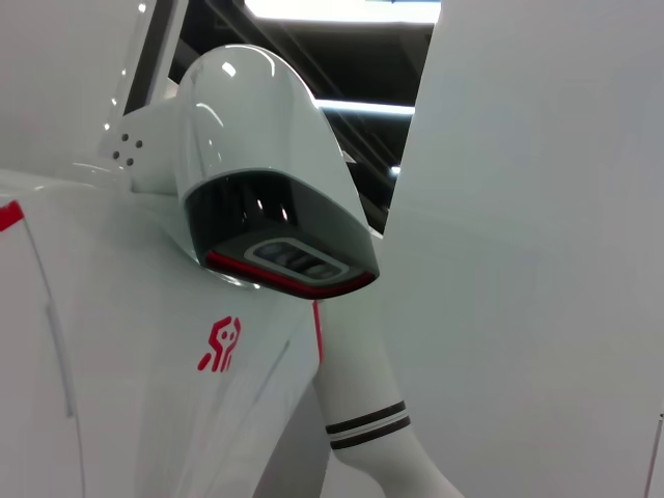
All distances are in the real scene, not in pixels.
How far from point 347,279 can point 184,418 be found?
109mm

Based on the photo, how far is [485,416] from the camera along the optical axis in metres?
0.800

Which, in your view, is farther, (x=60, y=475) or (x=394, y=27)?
(x=394, y=27)

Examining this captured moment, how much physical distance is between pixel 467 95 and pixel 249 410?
0.632 meters

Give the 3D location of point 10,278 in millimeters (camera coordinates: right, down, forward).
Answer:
(-110, 9, 213)

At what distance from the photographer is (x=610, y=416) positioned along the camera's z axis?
0.752 m

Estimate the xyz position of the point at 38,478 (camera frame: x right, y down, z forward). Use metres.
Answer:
(-0.113, 0.086, 0.238)

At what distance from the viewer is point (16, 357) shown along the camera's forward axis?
0.219m

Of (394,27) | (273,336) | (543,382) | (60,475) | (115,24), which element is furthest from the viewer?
(394,27)

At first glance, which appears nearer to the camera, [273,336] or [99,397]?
[99,397]

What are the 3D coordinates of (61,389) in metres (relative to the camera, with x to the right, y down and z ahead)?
(-0.104, 0.052, 0.238)

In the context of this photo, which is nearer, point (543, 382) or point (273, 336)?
point (273, 336)

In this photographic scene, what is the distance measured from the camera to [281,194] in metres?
0.258

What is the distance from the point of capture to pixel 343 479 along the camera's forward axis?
86.9 cm

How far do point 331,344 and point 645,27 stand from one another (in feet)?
2.018

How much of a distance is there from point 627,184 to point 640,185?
0.050 feet

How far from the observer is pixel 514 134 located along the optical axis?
0.841 meters

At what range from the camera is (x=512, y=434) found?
0.786 metres

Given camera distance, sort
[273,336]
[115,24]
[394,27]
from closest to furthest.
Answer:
1. [273,336]
2. [115,24]
3. [394,27]

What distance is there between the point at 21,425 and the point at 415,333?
2.161 feet

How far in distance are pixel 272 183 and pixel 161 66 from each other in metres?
0.284

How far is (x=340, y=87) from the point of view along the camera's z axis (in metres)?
3.988

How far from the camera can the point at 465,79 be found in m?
0.876
